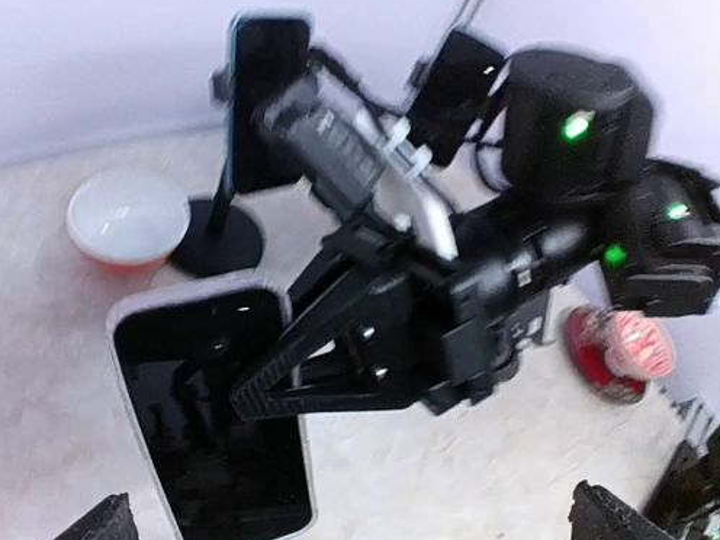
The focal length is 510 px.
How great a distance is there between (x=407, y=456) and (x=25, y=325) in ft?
1.218

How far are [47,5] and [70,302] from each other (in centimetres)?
30.2

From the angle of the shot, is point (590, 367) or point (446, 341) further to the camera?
point (590, 367)

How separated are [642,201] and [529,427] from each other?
37.6 centimetres

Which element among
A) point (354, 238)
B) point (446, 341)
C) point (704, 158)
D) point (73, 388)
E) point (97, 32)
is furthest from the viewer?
point (704, 158)

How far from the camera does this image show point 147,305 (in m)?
0.181

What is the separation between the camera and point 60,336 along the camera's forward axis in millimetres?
399

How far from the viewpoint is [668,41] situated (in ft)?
1.946

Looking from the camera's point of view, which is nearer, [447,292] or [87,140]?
[447,292]

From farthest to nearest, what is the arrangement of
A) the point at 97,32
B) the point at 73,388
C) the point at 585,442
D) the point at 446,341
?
the point at 585,442, the point at 97,32, the point at 73,388, the point at 446,341

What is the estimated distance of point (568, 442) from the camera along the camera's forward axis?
1.776 feet

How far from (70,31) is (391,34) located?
0.499 m

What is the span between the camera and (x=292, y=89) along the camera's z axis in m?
0.185

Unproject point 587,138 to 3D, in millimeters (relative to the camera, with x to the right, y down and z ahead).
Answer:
(96, -55, 198)

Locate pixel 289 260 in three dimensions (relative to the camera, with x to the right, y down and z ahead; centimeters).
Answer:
(-7.7, -1.0, 56.1)

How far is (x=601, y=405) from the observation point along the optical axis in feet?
1.973

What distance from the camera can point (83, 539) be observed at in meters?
0.071

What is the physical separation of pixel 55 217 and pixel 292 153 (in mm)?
413

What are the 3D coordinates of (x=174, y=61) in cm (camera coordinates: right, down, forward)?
(-22.6, -25.6, 56.6)

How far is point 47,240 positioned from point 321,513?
1.218 ft

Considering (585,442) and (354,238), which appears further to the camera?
(585,442)

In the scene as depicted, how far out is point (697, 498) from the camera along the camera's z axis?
1.605ft

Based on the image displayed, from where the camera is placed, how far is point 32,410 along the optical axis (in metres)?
0.347
